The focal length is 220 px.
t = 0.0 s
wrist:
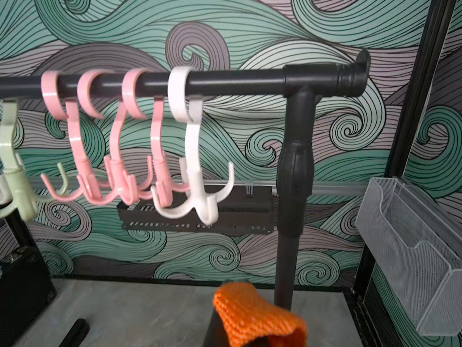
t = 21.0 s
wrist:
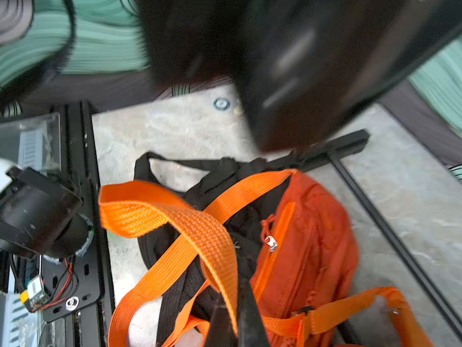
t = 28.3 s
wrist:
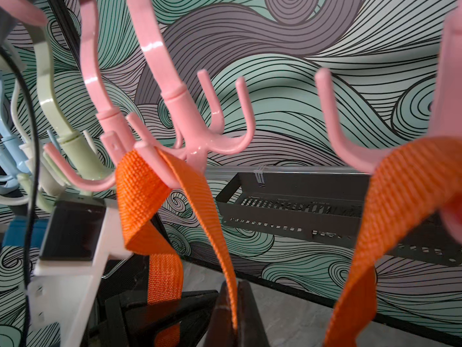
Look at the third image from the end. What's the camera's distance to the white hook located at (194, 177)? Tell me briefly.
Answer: Approximately 8 inches.
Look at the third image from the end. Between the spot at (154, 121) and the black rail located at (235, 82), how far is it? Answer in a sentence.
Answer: They're about 3 inches apart.
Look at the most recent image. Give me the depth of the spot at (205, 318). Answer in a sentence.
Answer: It's 7 inches away.
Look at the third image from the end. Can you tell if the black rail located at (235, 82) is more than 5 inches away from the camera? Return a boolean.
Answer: true
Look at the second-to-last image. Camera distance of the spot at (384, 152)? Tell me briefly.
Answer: 20 inches or so.
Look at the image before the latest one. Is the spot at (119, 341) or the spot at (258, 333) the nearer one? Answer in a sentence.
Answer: The spot at (258, 333) is closer to the camera.
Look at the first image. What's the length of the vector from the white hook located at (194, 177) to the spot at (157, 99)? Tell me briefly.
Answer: roughly 3 inches
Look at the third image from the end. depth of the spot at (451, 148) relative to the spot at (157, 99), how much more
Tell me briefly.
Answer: Around 9 inches, I think.
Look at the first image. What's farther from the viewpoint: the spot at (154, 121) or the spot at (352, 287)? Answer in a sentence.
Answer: The farther one is the spot at (352, 287).
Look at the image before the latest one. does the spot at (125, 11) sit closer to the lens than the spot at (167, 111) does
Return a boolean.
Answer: true
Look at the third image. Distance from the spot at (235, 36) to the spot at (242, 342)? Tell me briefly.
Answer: About 20 inches apart.
